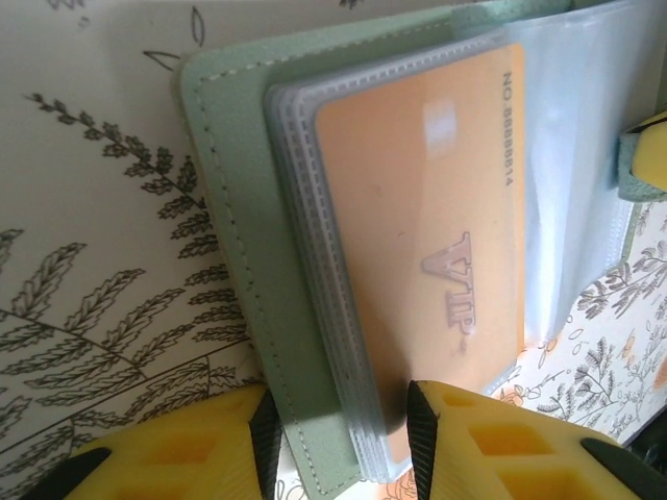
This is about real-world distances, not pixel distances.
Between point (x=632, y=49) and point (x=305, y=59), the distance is 4.1 inches.
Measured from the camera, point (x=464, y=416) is 2.8 inches away.
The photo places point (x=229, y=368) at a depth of 3.4 inches.
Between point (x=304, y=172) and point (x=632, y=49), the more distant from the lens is point (x=632, y=49).
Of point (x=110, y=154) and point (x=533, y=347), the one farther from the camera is point (x=533, y=347).
